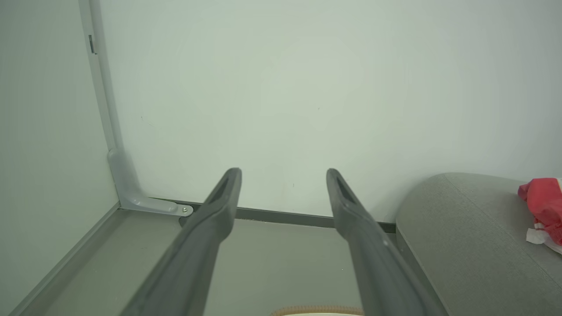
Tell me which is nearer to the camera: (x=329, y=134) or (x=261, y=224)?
(x=329, y=134)

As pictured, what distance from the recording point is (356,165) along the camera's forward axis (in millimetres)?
647

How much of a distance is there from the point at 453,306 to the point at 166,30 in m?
0.885

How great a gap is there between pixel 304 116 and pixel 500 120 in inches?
22.16

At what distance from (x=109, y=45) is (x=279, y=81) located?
0.394 metres

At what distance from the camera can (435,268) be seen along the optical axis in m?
0.522

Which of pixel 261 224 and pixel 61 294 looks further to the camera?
pixel 261 224

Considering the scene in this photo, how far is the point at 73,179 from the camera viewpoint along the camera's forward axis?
1.466 feet

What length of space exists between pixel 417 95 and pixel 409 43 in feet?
0.430

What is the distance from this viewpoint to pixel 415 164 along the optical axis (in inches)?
25.56

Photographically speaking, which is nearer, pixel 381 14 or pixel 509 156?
pixel 381 14

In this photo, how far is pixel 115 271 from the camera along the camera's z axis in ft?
1.683

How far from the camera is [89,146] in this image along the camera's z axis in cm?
47.7

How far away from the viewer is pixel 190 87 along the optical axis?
0.516 metres

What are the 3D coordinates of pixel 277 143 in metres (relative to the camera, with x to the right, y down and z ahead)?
(-0.011, -0.069, 0.600)

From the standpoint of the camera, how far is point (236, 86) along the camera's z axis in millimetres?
518

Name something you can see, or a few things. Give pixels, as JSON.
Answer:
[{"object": "clothing", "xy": [544, 206]}]

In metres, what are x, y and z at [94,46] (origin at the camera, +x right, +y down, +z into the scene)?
(-0.406, -0.264, 0.439)
